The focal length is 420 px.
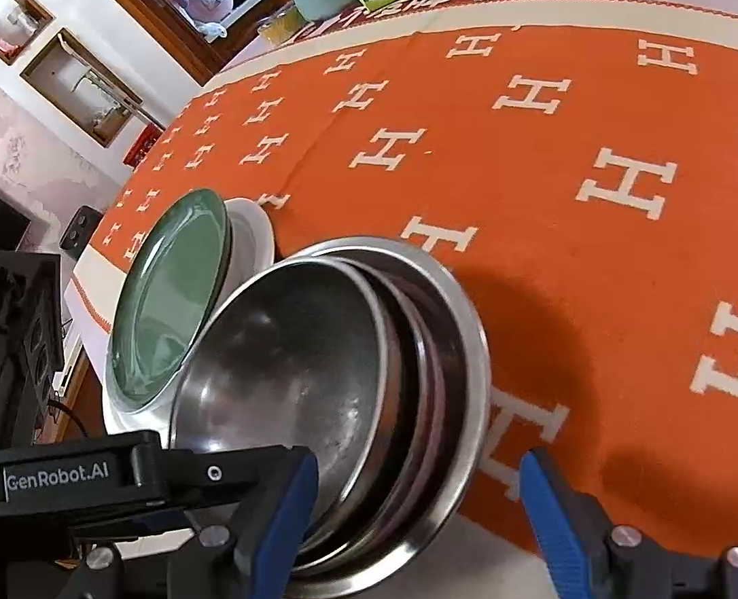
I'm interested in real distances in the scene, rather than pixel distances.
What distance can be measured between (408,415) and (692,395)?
0.115 m

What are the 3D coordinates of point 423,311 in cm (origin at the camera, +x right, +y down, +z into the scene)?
(1.9, 0.4, 14.2)

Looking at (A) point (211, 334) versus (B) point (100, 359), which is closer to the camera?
(A) point (211, 334)

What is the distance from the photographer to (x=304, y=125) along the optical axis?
39.1 centimetres

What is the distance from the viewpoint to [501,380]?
6.69 inches

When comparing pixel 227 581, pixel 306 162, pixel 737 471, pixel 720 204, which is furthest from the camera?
pixel 306 162

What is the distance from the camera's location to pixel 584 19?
27.7cm

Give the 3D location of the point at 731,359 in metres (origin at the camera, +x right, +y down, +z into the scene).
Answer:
(0.145, 0.020, 0.119)

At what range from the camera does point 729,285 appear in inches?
5.19

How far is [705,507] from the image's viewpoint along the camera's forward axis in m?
0.100

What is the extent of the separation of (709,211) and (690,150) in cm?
4.7

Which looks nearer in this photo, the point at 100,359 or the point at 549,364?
the point at 549,364

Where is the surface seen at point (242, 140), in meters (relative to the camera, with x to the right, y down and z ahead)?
(-0.155, -0.192, 0.460)

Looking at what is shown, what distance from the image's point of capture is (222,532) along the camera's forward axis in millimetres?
75

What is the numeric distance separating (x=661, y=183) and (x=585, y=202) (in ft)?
0.149

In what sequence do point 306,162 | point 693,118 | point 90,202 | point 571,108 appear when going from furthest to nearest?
1. point 90,202
2. point 306,162
3. point 571,108
4. point 693,118

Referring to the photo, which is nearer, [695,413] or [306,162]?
[695,413]

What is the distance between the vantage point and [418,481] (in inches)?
4.45

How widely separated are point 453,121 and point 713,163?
0.581ft

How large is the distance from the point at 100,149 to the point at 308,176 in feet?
5.927

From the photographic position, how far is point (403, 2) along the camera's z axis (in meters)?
0.488

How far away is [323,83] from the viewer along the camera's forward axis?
16.99 inches

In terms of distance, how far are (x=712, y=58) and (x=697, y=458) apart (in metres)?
0.290
